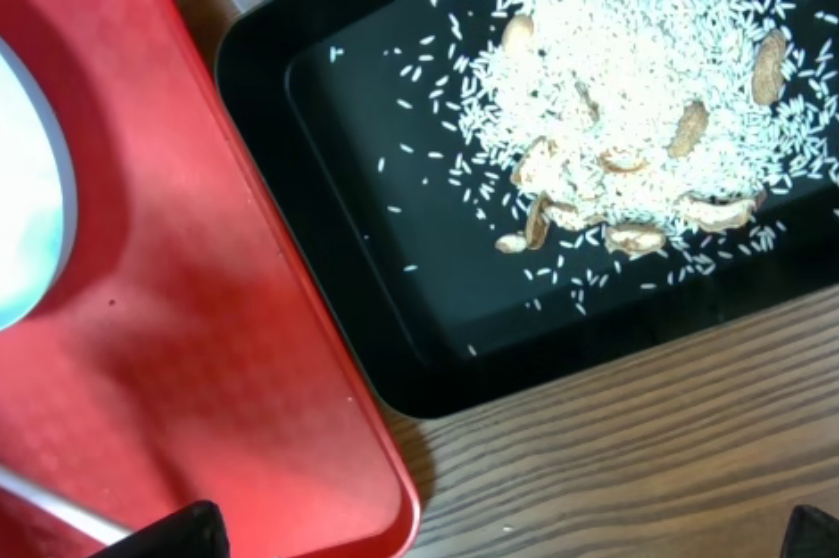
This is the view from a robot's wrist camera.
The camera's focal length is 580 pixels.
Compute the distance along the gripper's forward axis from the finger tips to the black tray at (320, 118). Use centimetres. 21.1cm
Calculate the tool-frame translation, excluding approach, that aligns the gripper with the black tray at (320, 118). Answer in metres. 0.087m to the left, 0.045m up
